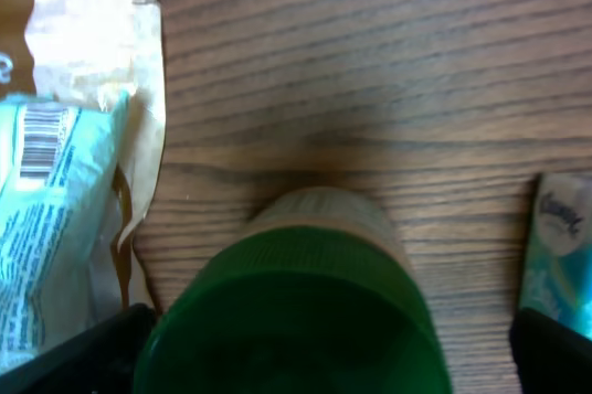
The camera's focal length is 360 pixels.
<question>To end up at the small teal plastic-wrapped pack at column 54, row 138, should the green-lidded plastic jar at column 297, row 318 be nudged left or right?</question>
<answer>Left.</answer>
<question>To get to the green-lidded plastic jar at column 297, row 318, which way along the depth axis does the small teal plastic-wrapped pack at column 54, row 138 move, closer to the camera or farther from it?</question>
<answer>Closer.</answer>
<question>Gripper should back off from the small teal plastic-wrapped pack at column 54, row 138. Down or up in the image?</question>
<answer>Down.</answer>
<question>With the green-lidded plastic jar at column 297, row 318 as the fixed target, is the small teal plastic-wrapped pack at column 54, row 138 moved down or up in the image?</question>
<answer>Down.</answer>
